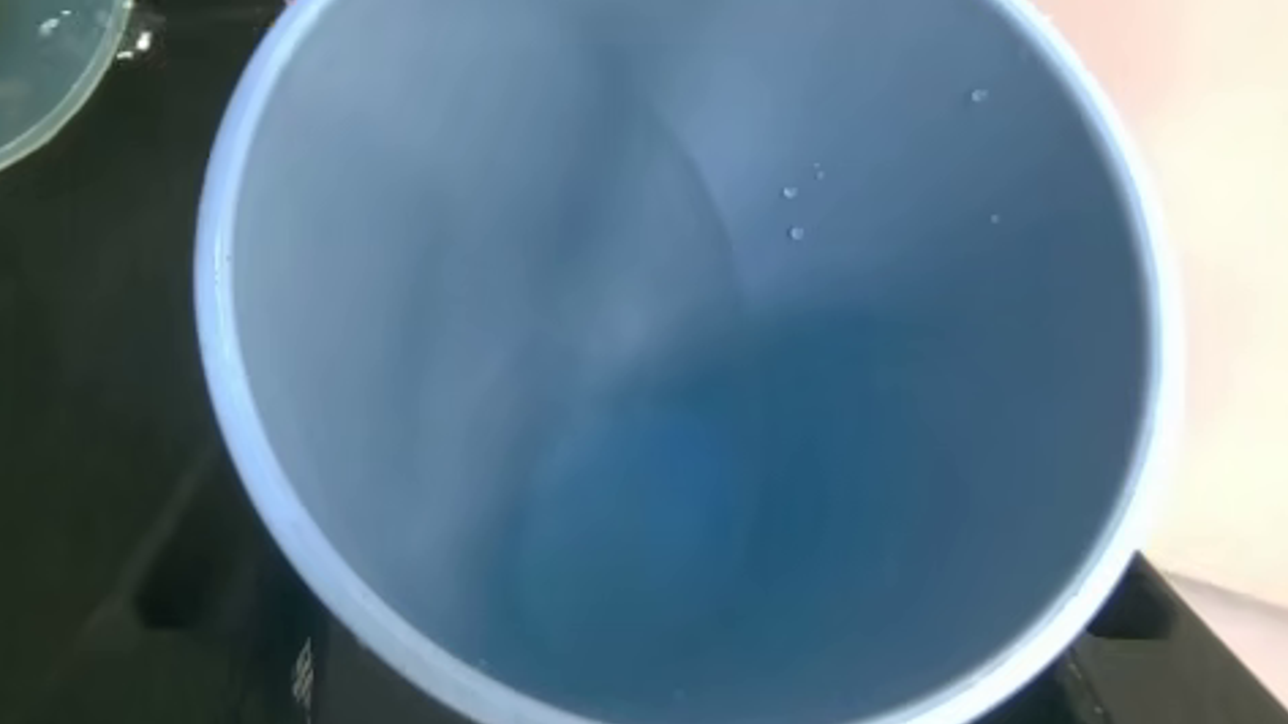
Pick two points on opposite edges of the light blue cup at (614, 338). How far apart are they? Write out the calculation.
True size ≈ 8.2 cm
Endpoints: (202, 338), (1177, 338)
Size in pixels = 1177 − 202 = 975 px
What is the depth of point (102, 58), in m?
0.119
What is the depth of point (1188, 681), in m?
0.073
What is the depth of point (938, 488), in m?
0.098
